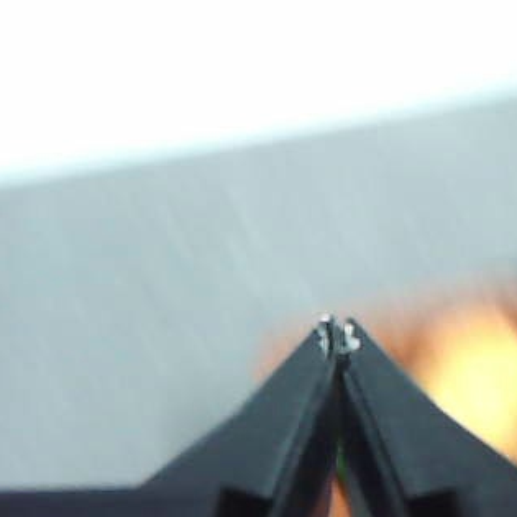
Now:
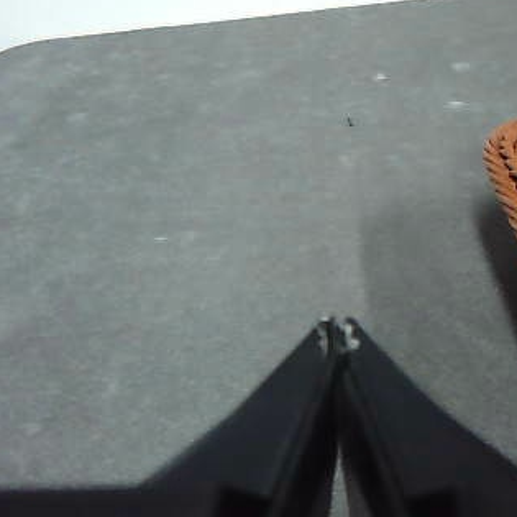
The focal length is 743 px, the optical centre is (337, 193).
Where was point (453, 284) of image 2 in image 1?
hidden
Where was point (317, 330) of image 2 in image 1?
on the gripper
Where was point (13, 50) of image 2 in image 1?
out of view
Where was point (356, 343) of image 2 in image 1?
on the gripper
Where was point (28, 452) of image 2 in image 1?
out of view
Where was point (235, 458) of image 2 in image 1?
on the gripper
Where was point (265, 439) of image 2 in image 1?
on the gripper
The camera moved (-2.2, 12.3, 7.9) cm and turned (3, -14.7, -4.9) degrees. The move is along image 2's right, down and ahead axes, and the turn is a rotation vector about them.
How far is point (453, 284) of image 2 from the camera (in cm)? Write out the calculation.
In image 1: hidden, so can't triangulate
Estimated depth: about 35.2 cm
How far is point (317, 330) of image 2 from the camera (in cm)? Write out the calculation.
In image 1: it moves with the camera, so can't triangulate
Estimated depth: about 12.6 cm
